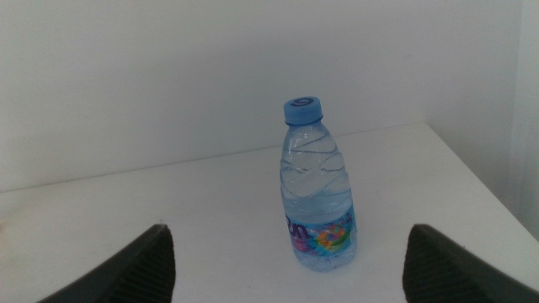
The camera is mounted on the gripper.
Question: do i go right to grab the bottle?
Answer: yes

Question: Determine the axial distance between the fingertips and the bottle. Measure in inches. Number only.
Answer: 7.9

